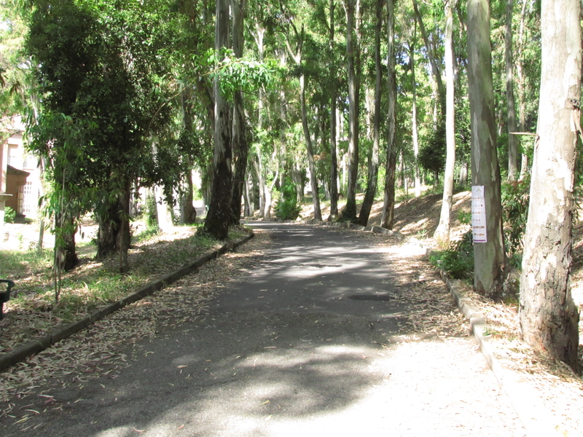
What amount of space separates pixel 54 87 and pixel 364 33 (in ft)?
72.1

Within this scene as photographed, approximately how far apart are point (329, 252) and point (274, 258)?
6.24 feet

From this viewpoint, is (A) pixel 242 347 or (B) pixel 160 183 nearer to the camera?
(A) pixel 242 347

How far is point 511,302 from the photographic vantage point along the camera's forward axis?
7.12m

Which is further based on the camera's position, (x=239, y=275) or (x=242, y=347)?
(x=239, y=275)

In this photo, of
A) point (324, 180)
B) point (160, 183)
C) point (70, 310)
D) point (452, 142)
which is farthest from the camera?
point (324, 180)

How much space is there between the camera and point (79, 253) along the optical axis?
17.8m

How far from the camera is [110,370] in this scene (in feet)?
16.7

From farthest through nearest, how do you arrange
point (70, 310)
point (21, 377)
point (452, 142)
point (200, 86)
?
point (200, 86) → point (452, 142) → point (70, 310) → point (21, 377)

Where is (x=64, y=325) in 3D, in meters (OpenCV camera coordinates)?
(-2.73, 1.28, 6.30)

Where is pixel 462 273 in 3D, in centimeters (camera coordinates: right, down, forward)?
(296, 95, 907)

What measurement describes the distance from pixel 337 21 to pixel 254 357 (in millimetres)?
31064

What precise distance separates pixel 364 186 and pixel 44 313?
178ft

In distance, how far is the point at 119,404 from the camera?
167 inches

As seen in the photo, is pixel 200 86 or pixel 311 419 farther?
pixel 200 86

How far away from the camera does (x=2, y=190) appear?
30797 millimetres

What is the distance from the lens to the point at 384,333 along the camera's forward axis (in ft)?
21.0

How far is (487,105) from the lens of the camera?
778 cm

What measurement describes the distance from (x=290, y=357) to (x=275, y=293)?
3382 millimetres

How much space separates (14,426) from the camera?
3891 mm

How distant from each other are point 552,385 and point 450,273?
495cm

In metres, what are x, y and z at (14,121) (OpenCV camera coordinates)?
(-13.69, -4.80, 25.86)

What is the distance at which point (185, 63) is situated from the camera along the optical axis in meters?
11.5
